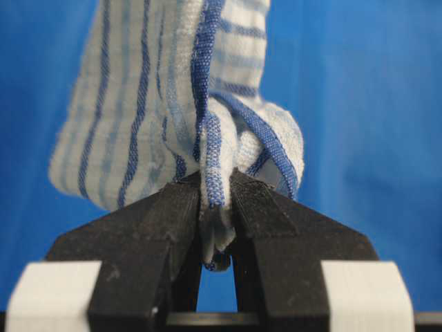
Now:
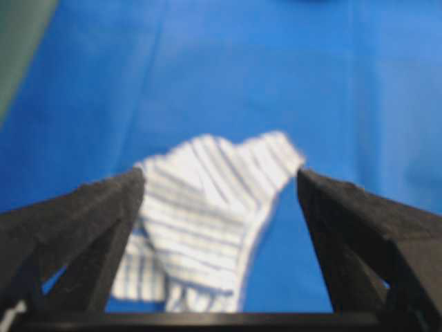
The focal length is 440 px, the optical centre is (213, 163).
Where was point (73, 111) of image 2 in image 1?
out of view
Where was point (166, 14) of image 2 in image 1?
out of view
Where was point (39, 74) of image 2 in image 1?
out of view
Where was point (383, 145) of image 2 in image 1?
[326, 133]
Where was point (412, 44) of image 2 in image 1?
[361, 28]
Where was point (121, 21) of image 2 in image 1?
out of view
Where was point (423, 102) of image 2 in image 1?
[368, 89]
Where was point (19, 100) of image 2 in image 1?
out of view
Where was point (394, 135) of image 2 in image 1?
[337, 122]
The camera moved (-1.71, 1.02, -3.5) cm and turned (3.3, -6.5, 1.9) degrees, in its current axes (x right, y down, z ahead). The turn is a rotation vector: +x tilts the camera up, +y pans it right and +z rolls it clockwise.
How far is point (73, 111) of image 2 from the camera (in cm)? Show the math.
Same point in image 1: out of view, so can't triangulate
Depth by eye ≈ 54.6 cm
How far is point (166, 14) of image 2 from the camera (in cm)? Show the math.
Same point in image 1: out of view, so can't triangulate
Depth by eye ≈ 63.8 cm
